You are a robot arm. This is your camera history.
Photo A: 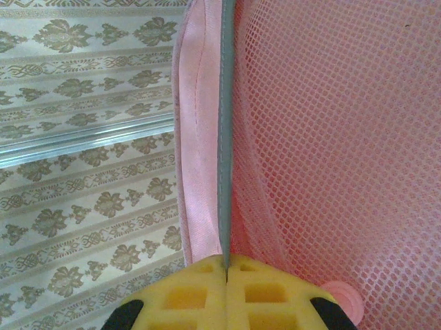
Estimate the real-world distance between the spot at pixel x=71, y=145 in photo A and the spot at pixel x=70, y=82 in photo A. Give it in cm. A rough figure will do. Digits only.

24

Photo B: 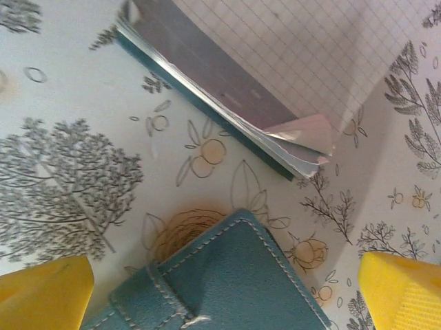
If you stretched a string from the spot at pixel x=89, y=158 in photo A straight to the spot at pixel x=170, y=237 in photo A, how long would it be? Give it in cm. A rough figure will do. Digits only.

30

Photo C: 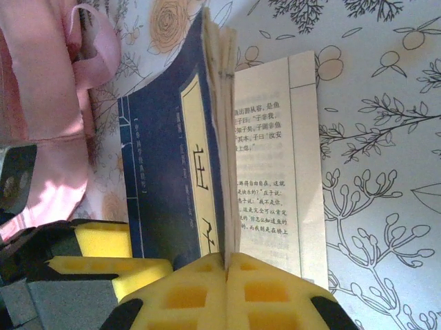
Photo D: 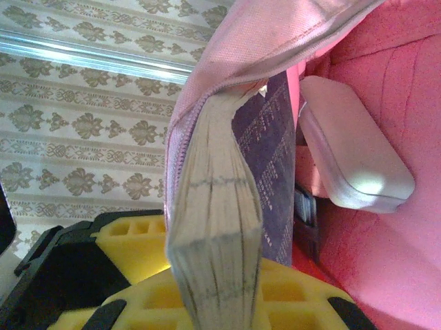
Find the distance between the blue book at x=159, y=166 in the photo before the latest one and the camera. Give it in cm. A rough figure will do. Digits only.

15

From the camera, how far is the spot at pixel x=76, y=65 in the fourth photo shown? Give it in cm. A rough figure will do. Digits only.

68

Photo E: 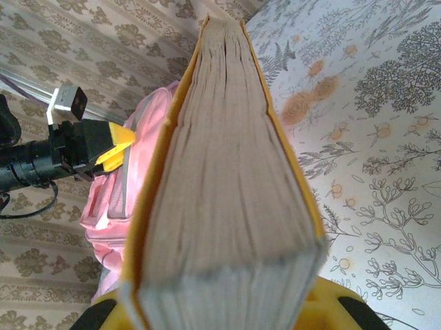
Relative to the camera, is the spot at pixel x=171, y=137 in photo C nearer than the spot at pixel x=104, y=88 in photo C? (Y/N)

Y

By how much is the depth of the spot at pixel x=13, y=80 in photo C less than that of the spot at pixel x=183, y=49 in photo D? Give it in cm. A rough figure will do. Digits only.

47

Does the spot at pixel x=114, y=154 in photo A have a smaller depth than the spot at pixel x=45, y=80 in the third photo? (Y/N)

N

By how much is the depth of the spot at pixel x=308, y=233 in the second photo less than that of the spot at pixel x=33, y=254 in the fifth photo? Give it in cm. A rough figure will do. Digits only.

55

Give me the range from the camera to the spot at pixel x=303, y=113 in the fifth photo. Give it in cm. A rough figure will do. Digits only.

33

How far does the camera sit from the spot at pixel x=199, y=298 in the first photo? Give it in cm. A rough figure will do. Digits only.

7

